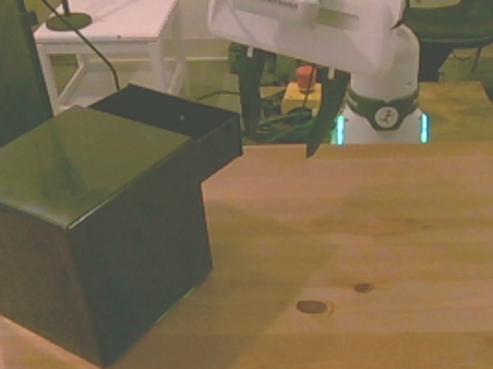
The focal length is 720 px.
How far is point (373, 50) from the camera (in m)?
0.668
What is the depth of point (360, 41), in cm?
67.2
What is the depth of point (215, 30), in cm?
75.2
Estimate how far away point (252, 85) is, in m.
0.755
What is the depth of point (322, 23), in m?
0.688
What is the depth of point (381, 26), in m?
0.659
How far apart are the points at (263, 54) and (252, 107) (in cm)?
5.7
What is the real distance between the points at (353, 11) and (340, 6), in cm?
1.4
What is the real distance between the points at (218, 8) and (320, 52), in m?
0.124
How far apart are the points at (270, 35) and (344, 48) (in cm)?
8.2
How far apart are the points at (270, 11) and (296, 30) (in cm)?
3.4
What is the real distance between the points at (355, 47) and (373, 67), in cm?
2.6
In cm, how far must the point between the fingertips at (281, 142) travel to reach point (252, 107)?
4.9
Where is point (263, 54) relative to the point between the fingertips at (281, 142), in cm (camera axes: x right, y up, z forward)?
-1.9, 9.1, -1.5
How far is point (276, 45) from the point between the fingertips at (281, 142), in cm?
10.5
